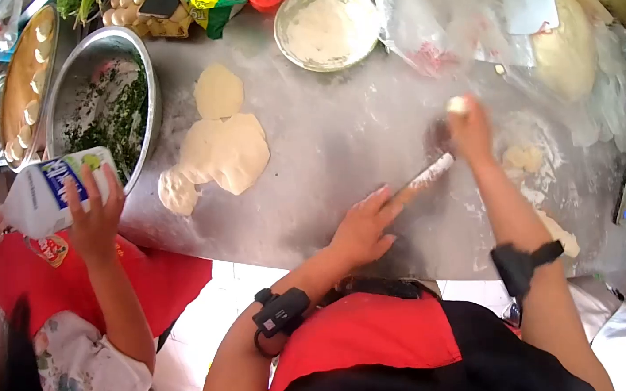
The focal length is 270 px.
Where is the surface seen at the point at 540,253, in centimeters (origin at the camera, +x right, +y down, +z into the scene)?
(29.1, 7.2, 25.2)

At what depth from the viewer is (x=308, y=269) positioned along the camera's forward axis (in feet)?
1.229

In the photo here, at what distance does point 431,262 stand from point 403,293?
13.6cm

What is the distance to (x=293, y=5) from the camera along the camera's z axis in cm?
38.8

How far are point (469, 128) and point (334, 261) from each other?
1.004 ft

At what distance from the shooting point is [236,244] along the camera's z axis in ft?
1.784

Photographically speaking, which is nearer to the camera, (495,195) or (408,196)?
(495,195)

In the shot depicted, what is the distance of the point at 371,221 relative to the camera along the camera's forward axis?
1.400 feet

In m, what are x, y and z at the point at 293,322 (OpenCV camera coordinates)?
(-0.026, 0.150, 0.296)

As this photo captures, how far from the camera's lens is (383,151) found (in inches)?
19.11

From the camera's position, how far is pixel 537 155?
45.3 cm

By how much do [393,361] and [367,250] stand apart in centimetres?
22.7

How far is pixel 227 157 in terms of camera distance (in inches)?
19.62

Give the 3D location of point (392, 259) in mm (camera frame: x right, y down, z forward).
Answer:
(161, 131, 527)

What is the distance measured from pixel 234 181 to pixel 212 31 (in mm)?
310

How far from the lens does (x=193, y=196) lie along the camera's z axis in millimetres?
526

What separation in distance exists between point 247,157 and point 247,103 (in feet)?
0.337

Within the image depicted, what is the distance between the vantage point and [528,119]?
17.40 inches

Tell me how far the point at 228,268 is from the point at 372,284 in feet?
4.082
